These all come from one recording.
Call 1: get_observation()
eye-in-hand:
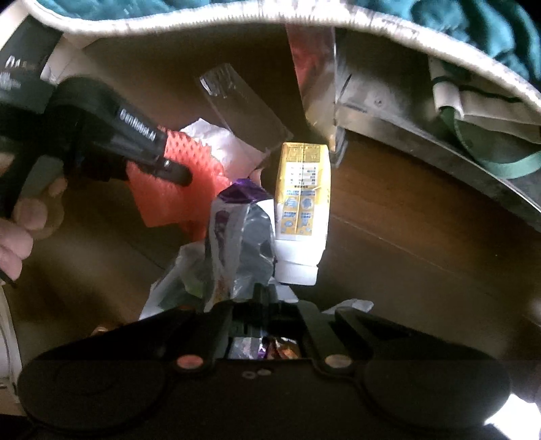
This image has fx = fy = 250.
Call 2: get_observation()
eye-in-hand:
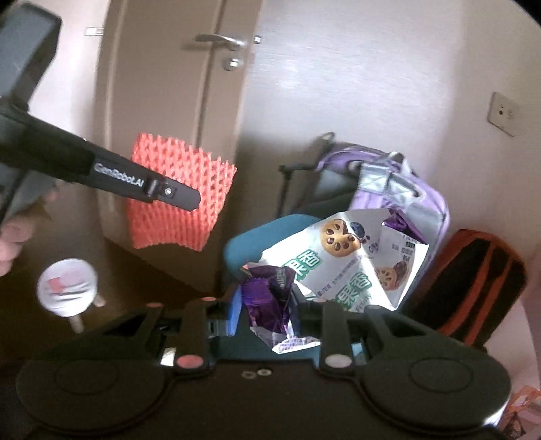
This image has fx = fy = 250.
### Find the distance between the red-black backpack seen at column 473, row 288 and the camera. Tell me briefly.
Approximately 0.436 metres.

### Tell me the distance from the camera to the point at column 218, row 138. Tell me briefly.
Approximately 0.730 metres.

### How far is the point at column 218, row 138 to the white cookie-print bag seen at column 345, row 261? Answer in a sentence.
I'd say 0.665 metres.

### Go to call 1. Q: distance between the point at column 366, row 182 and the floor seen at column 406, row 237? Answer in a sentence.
My estimate is 0.074 metres.

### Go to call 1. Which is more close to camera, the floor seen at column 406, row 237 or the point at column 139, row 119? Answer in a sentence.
It's the point at column 139, row 119.

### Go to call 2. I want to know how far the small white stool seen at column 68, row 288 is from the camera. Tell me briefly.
Close to 0.703 metres.

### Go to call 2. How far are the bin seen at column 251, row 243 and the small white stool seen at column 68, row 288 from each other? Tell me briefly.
About 0.814 metres apart.

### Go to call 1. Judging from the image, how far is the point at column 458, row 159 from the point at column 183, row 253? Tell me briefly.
0.247 metres

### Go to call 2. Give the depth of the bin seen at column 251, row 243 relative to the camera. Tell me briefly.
Estimated at 0.360 metres.

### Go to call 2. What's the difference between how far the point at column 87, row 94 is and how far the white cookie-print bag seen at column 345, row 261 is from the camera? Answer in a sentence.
The gap is 1.309 metres.

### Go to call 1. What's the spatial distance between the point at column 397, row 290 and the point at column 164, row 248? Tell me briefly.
Approximately 0.278 metres.

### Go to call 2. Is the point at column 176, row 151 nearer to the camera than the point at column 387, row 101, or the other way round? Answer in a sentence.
That's the point at column 176, row 151.

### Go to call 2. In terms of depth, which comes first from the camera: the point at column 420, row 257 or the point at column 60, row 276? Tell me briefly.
Closer: the point at column 420, row 257

